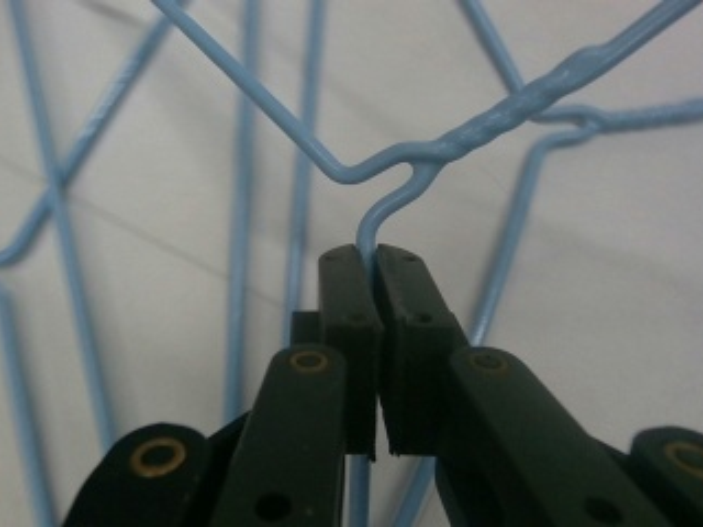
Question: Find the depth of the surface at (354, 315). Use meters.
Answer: About 0.081 m.

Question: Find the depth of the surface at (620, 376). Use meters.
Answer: About 0.144 m.

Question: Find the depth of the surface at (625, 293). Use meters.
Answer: About 0.149 m.

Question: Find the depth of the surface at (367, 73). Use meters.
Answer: About 0.168 m.

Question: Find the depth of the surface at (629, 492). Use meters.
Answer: About 0.050 m.

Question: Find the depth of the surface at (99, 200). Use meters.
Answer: About 0.163 m.

